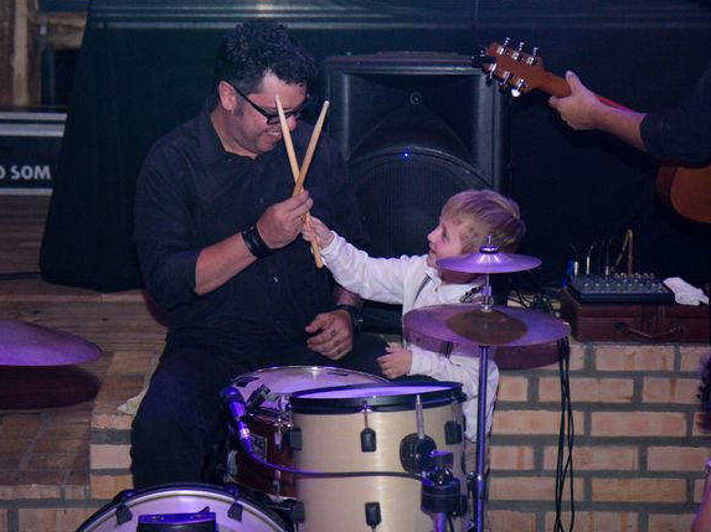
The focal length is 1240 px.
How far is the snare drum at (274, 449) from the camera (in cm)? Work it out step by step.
Endpoints: (234, 381), (380, 381)
True size: about 31.2 cm
Size in pixels = 380 - 234 = 146 px
Depth = focal length * true size / size in pixels = 1240 * 31.2 / 146 = 265.0 cm
